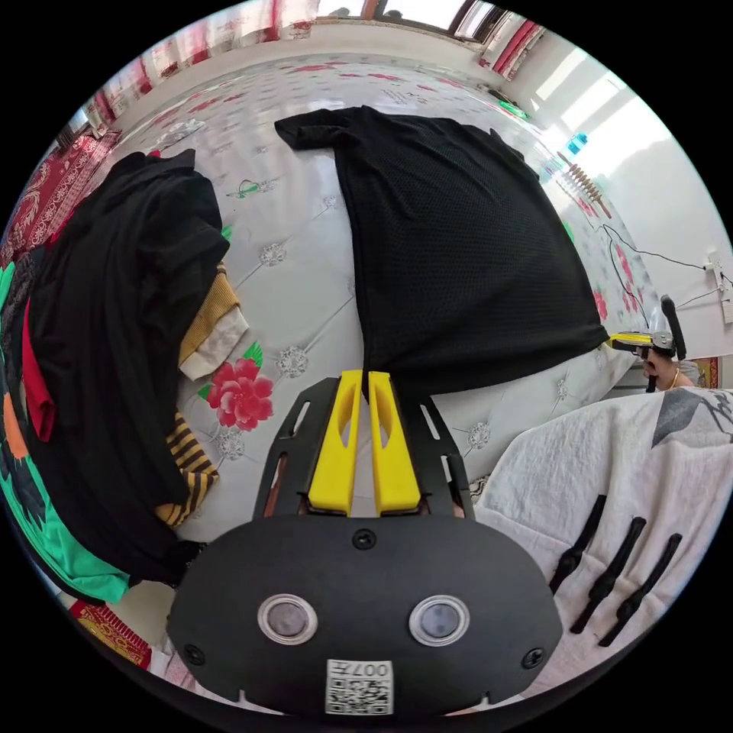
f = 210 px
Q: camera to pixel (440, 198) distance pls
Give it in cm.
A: about 28.8 cm
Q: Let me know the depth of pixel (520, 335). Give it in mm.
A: about 290 mm
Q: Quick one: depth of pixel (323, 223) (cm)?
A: about 26.0 cm
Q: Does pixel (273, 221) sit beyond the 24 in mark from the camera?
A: no
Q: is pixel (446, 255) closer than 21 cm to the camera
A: no
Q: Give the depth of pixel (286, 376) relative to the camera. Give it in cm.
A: about 24.1 cm
